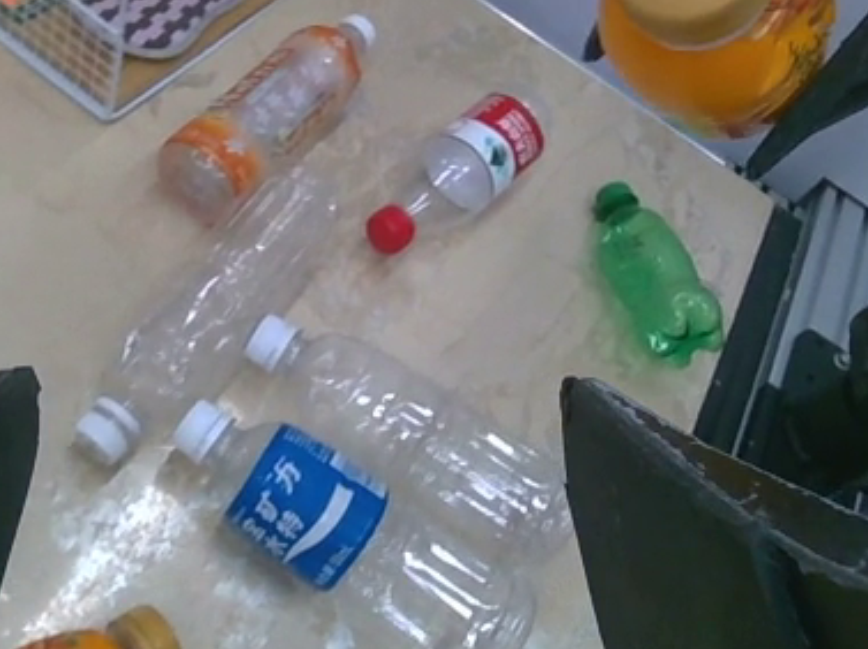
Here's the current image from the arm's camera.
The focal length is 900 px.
Splitting the image down the middle, would the left piece hold more or less of the green bottle at (643, 258) than the right piece? -> Less
To slide the green bottle at (643, 258) toward the centre of the photo, which side of it should you push on, left or right? -> Right
